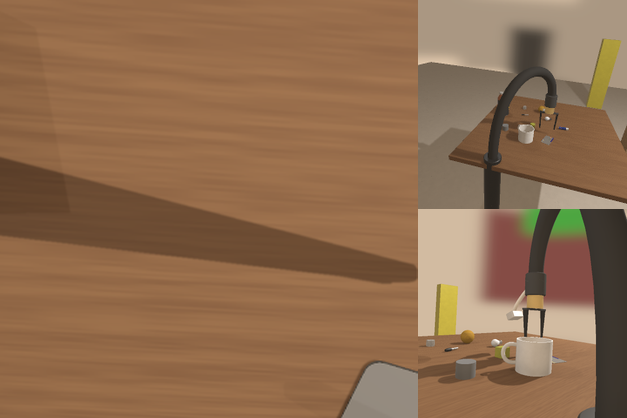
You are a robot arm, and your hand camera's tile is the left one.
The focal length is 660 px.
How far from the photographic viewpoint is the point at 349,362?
0.461 ft

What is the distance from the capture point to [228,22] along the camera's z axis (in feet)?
0.379

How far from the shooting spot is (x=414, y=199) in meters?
0.124

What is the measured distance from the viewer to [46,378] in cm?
15.2

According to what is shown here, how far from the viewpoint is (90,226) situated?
5.31 inches
